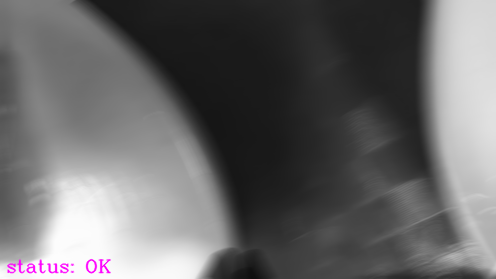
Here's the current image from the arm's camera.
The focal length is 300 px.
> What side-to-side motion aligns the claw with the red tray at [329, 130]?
Right by 2.7 centimetres.
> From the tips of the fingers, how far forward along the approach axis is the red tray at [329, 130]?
Approximately 0.9 centimetres.
